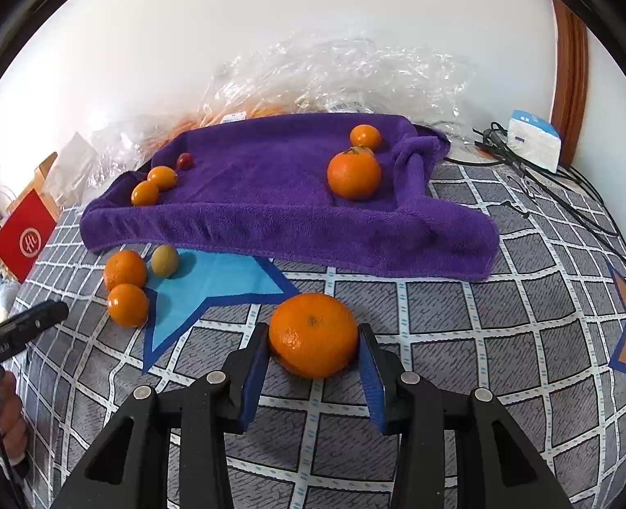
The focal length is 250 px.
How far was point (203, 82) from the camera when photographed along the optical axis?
391 millimetres

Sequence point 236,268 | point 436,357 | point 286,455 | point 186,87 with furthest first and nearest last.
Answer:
point 186,87, point 236,268, point 436,357, point 286,455

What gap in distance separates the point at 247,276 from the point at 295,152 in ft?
0.574

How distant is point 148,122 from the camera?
35.0 cm

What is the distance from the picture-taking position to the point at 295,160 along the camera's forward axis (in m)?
0.259

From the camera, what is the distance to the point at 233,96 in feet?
1.180

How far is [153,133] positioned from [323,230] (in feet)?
1.318

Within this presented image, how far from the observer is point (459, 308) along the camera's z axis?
0.124 meters

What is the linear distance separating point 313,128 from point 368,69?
14.8 cm

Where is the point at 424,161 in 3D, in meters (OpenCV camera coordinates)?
(0.089, -0.076, 0.180)

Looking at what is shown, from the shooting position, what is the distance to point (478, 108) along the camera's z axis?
34.1 cm

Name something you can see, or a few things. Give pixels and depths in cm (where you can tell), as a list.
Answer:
- purple towel (275, 200)
- large mandarin (313, 335): 9.9 cm
- yellow-green fruit (164, 261): 16.1 cm

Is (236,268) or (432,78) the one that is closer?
(236,268)

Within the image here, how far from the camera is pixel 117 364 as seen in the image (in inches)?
4.63

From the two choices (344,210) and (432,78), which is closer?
(344,210)

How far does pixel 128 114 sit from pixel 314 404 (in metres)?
0.722

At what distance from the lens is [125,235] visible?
20.1cm

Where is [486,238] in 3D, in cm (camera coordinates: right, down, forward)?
(10.2, -1.0, 12.3)
